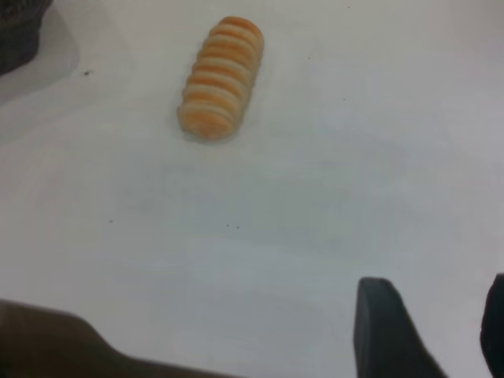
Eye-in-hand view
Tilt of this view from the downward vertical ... 27 degrees
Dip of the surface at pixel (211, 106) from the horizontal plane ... 9 degrees
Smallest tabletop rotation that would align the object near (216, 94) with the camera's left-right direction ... 77 degrees
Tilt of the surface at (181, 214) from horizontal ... 0 degrees
